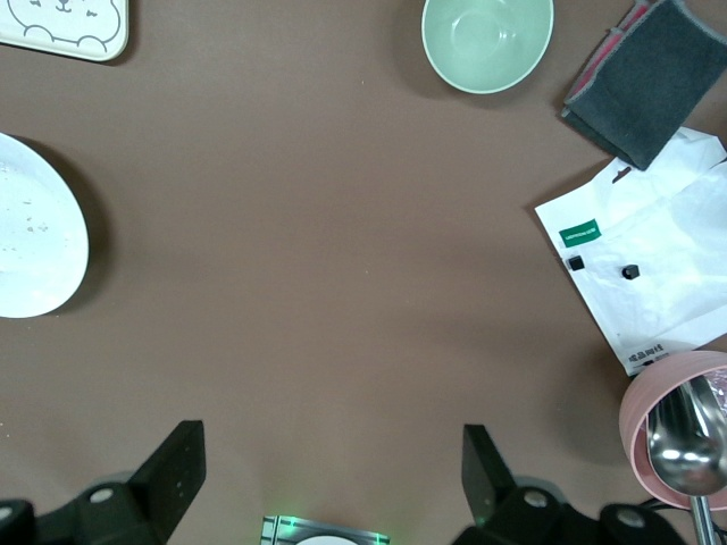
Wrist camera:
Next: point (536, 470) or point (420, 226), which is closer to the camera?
Point (420, 226)

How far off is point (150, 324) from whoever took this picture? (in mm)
572 mm

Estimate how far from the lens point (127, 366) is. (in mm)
594 mm

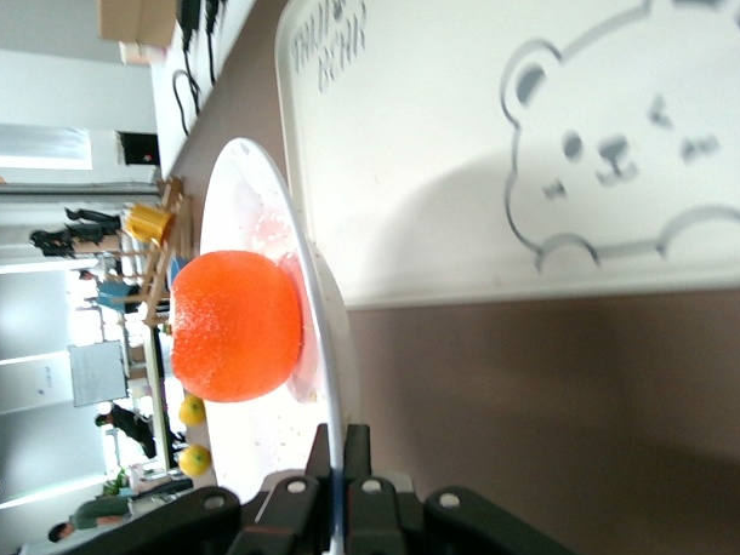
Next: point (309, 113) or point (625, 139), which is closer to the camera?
Point (625, 139)

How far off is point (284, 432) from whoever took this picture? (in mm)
249 mm

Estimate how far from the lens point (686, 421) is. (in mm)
166 mm

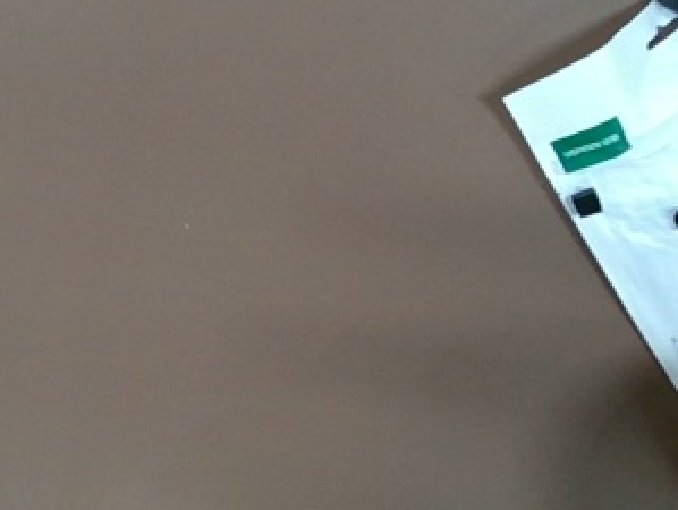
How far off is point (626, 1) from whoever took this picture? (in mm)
545 mm

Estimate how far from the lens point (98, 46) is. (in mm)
512 mm

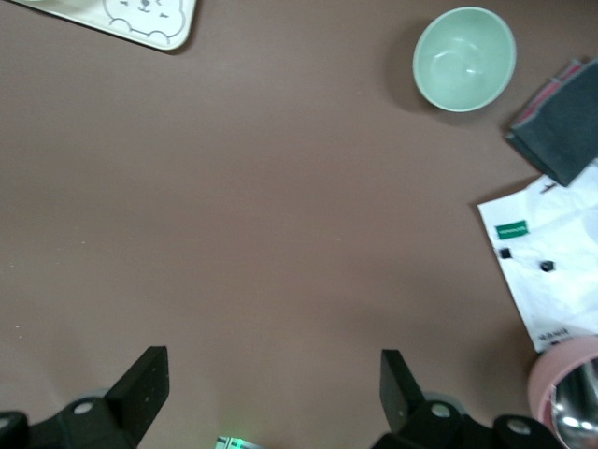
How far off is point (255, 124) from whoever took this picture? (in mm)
526 mm

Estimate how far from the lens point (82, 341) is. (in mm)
624 mm

